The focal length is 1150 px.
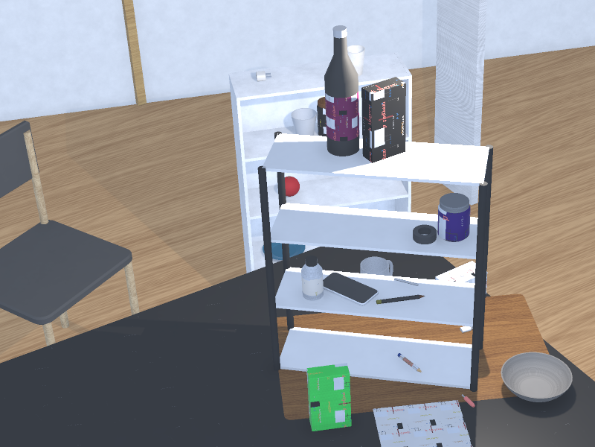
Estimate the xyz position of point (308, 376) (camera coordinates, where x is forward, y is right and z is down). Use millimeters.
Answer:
(2666, 25, 355)

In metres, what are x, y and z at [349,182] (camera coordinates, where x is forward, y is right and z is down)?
(4.106, 0.185, -0.145)

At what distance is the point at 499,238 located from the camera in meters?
4.593

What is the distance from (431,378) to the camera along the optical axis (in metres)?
2.870

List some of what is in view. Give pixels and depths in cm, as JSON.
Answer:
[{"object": "bottle", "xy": [312, 279], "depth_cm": 280.1}, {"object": "phone", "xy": [349, 289], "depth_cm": 285.4}]

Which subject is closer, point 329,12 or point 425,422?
point 425,422

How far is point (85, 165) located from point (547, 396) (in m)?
2.988

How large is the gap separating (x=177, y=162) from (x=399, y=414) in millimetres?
2678

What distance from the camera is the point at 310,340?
3.016 m

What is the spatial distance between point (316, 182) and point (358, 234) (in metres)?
1.409

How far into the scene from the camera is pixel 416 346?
2975 mm

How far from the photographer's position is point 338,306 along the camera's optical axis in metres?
2.812

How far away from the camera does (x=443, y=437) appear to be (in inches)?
106.46

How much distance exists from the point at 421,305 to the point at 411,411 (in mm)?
259

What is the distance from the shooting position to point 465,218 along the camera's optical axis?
2642 mm

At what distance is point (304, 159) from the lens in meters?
2.636

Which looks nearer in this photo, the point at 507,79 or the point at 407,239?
the point at 407,239

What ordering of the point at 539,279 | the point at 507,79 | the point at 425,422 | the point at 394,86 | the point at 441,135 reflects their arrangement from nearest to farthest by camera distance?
the point at 394,86 < the point at 425,422 < the point at 539,279 < the point at 441,135 < the point at 507,79
